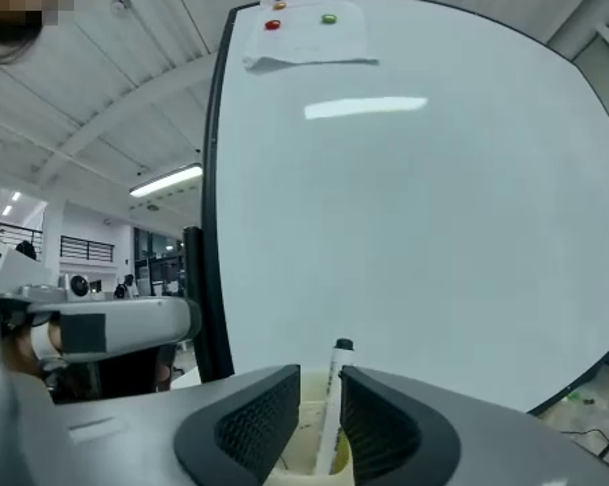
How far does the camera sit from the surface at x=509, y=335? Tell me briefly.
Somewhere near 15.0 cm.
what is distance of the surface at x=330, y=88 to the camera
Answer in a sentence.
It's roughly 22.5 cm from the lens.
The surface at x=322, y=265 — depth? Tell me briefly.
Approximately 19.2 cm.
Find the distance between the surface at x=289, y=276 and the camera. Answer in a sentence.
The camera is 19.5 cm from the surface at x=289, y=276.
whats closer to the camera the surface at x=442, y=167 or the surface at x=417, y=354
Answer in a sentence.
The surface at x=417, y=354 is the nearer one.
